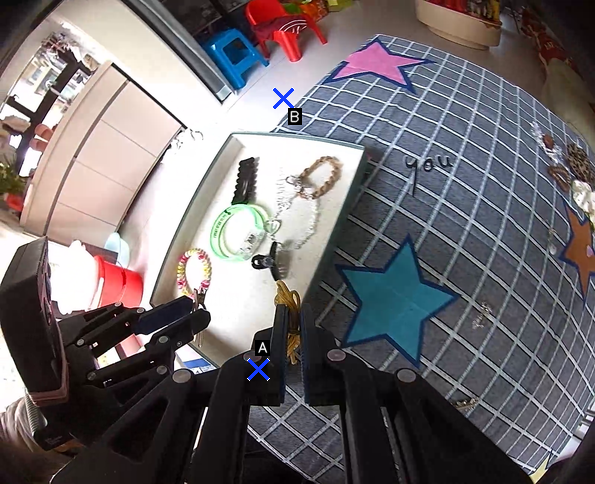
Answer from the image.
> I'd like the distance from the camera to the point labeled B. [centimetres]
Roughly 114.1 cm
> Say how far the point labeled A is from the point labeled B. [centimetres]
Roughly 144.6 cm
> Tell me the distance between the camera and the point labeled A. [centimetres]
Roughly 6.9 cm
